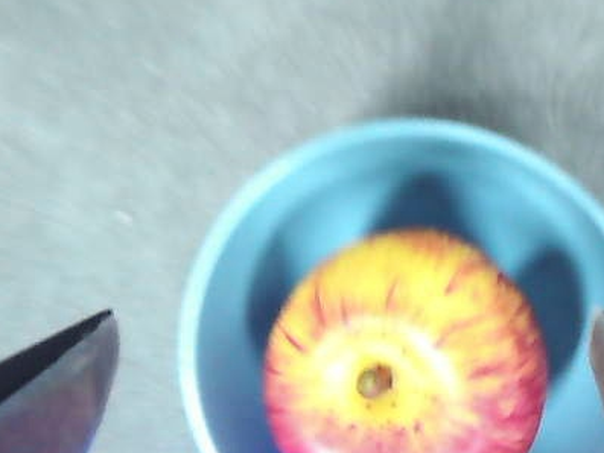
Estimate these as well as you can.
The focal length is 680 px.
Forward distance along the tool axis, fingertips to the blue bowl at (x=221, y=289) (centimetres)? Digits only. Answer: 5.1
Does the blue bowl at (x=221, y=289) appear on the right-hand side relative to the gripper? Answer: no
